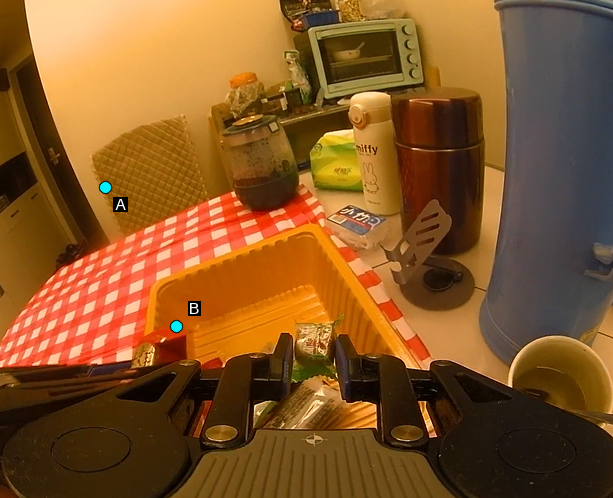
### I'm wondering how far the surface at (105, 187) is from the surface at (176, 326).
~104.7 cm.

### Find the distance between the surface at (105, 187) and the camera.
~107.2 cm.

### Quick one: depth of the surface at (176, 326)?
~33.4 cm.

